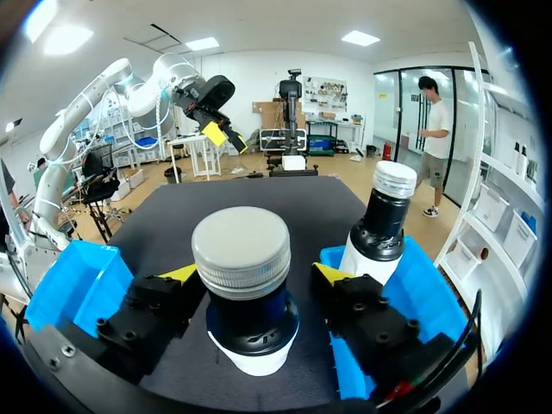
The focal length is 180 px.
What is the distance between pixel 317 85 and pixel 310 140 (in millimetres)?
1454

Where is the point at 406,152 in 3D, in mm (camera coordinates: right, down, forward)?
(3025, -1064, 2952)

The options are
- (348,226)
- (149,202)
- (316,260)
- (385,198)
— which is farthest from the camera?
(149,202)

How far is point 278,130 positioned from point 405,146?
2.813 meters

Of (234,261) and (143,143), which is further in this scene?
(143,143)

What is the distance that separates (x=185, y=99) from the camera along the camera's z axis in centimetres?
32.1

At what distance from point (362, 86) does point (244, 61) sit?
2964mm

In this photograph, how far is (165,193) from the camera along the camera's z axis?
0.562 m

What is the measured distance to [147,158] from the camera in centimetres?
365.2

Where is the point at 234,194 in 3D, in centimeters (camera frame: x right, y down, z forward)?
(-9.5, -2.2, 54.3)

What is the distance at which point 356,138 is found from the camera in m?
4.051

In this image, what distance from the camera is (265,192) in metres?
0.547

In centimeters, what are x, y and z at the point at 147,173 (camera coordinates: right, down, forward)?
(-237.1, -56.3, 309.9)

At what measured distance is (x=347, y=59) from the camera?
313.8 centimetres

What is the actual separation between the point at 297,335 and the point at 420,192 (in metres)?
3.082

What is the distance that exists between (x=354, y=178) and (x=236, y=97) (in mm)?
3021

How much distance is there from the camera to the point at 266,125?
378.0 centimetres

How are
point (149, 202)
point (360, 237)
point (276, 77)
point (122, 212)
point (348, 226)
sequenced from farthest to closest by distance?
point (276, 77), point (122, 212), point (149, 202), point (348, 226), point (360, 237)

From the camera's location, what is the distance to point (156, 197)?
0.539 m

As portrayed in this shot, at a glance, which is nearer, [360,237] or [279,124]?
[360,237]

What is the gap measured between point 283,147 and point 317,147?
90.0cm

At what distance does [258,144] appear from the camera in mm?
3871
